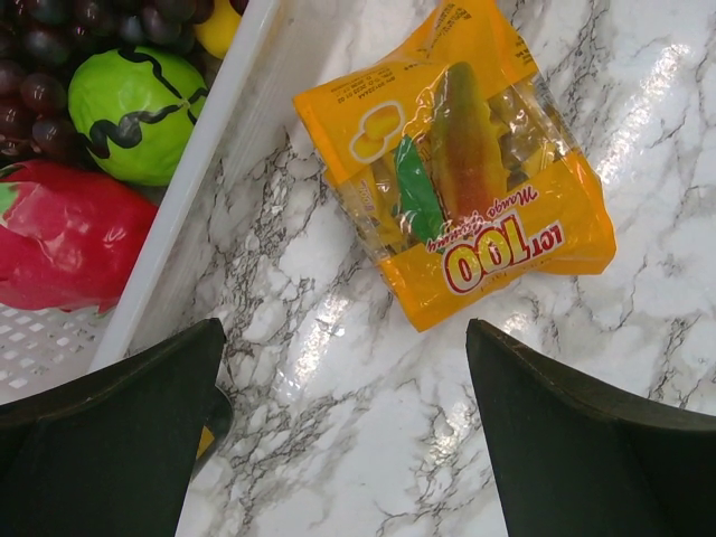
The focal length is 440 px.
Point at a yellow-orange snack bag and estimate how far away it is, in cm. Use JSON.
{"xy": [468, 189], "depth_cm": 23.4}
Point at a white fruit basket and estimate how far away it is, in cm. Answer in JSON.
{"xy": [48, 346], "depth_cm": 28.0}
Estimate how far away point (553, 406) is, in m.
0.083
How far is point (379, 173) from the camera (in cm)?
23.4
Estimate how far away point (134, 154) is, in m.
0.240
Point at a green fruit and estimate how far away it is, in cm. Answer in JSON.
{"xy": [138, 97], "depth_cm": 23.0}
